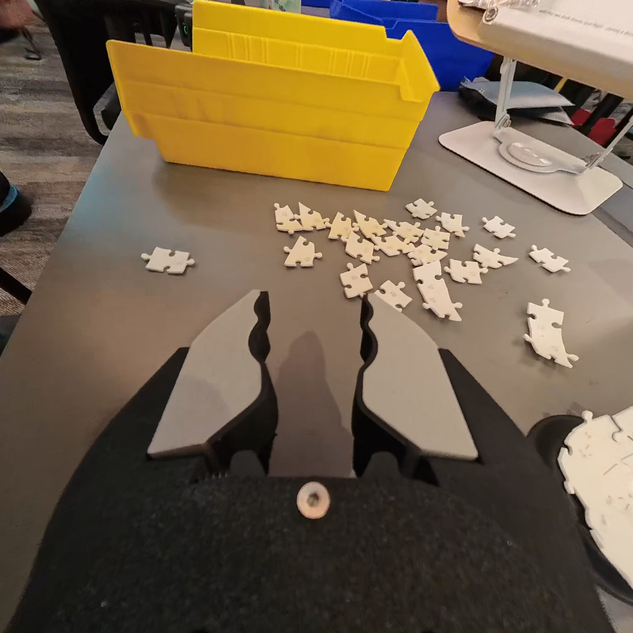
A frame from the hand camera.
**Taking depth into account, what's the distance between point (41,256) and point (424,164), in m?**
It's about 1.461 m.

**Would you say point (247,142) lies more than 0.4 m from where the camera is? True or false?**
false

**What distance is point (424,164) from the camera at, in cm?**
About 36.3 cm from the camera.

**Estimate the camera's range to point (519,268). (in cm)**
Estimated at 26.2 cm.

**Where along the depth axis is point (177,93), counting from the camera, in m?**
Somewhere near 0.244 m.

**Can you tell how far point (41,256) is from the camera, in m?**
1.083 m.

